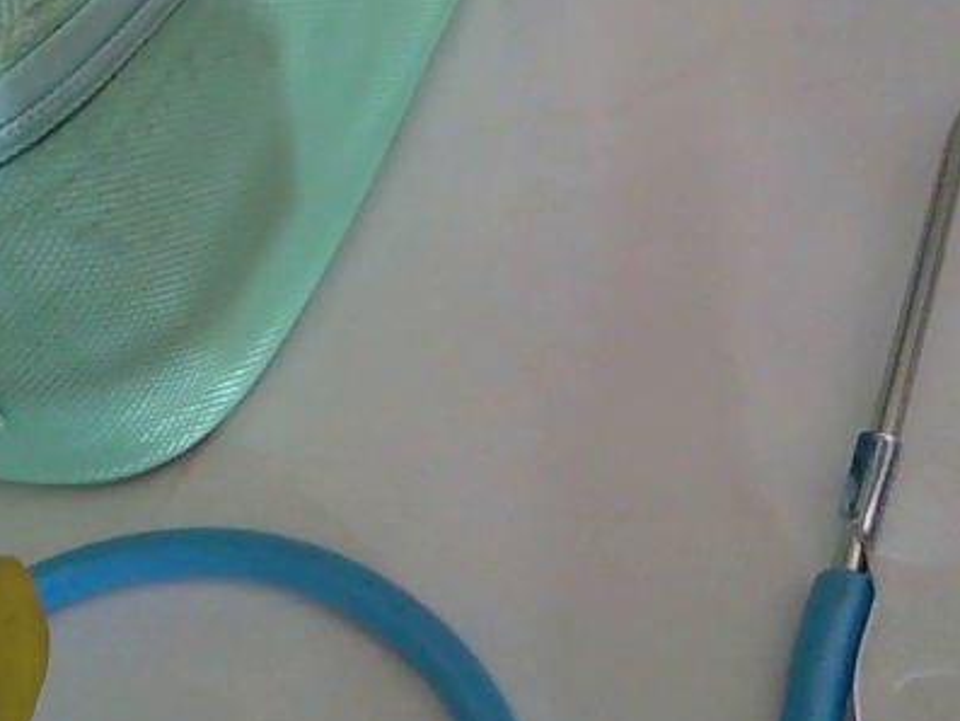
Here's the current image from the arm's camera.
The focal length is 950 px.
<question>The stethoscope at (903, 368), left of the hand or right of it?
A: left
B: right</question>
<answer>B</answer>
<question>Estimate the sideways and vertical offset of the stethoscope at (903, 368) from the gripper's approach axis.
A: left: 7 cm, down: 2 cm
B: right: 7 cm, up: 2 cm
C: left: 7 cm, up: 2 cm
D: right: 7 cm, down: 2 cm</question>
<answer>D</answer>
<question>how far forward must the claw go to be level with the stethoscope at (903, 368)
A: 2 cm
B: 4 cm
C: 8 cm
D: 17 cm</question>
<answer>C</answer>
